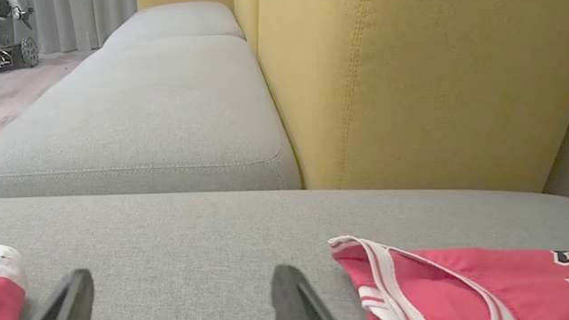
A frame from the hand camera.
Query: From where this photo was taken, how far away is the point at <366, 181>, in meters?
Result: Around 0.652 m.
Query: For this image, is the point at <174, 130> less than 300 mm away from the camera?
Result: No.
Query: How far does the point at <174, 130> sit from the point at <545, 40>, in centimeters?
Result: Around 48.6 cm.
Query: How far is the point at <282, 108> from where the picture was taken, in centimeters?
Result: Around 95.7 cm.
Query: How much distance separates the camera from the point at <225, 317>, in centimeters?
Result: Around 29.4 cm.
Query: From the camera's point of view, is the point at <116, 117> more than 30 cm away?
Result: Yes.
